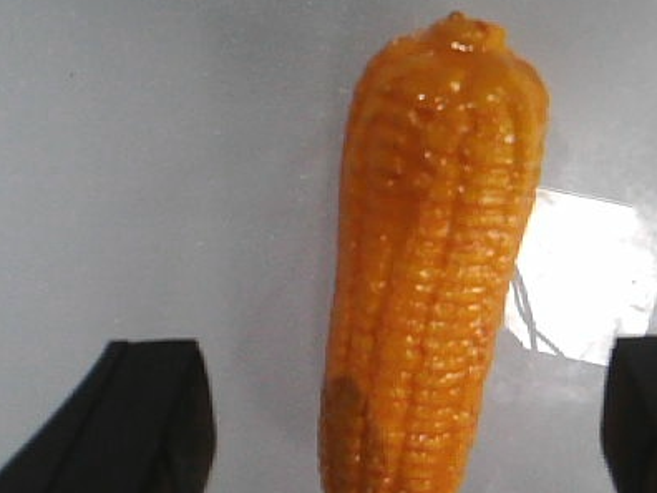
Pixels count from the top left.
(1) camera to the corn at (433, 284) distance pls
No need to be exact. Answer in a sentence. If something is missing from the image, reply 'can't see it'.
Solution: In camera coordinates, the corn at (433, 284) has a depth of 17 cm.
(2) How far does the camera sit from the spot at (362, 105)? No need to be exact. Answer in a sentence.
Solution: From the look of it, the spot at (362, 105) is 17 cm from the camera.
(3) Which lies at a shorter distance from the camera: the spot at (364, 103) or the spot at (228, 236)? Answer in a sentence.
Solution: Comparing how far the spot at (364, 103) and the spot at (228, 236) are from the camera, the nearer is the spot at (364, 103).
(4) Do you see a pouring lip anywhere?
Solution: no
